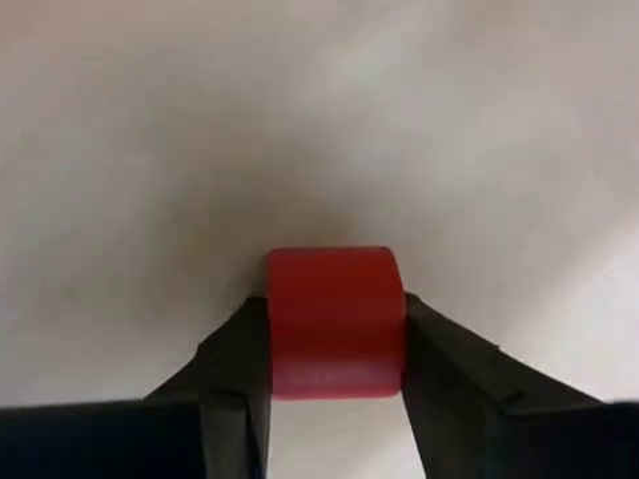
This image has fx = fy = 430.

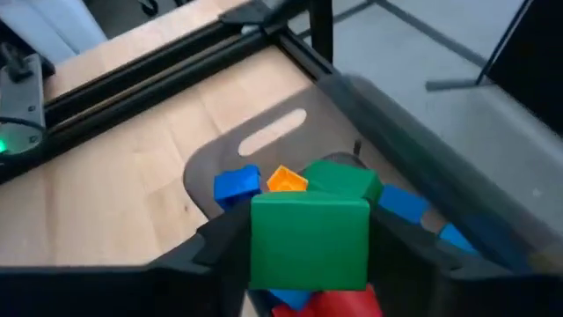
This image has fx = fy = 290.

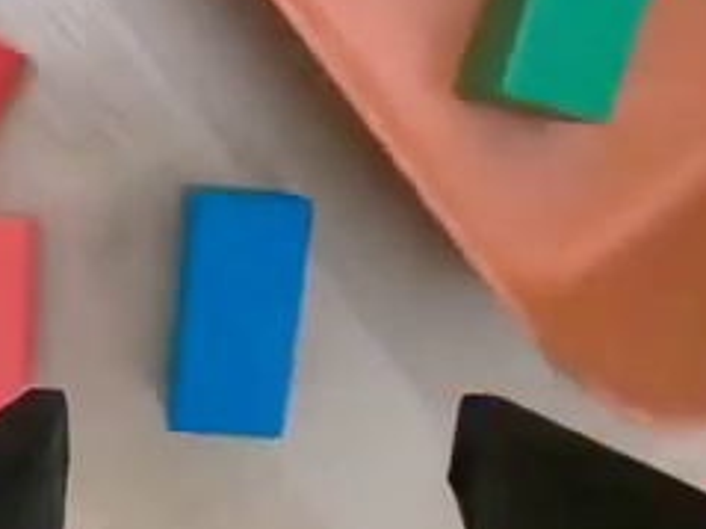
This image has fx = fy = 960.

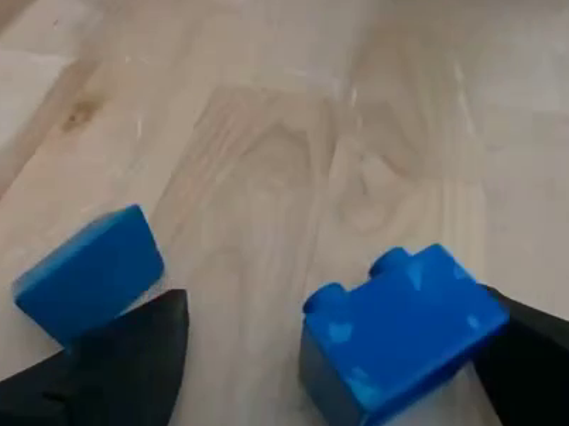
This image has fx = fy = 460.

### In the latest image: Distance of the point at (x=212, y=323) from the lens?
4.4 in

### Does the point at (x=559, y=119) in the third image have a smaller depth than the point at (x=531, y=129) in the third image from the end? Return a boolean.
true

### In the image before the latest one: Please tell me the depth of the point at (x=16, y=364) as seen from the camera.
9.3 in

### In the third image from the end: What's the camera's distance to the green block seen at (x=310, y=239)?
3.5 in

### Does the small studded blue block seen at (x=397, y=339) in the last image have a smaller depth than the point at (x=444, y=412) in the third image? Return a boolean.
true

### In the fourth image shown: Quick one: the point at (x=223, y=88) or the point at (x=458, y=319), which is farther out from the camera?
the point at (x=223, y=88)

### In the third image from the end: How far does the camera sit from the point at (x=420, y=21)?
58.5 in

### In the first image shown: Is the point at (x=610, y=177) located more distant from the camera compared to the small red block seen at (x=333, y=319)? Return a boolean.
true

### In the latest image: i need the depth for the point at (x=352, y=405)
2.9 in

